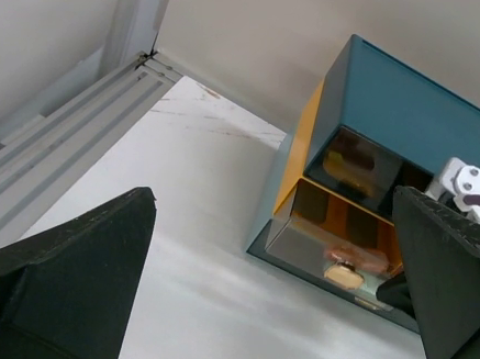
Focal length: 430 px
Operator: Tell me the gap between the fingertips and the teal box seen at column 390, row 125. A rough figure will do. Write numbers in words.
Robot: thirty-two centimetres
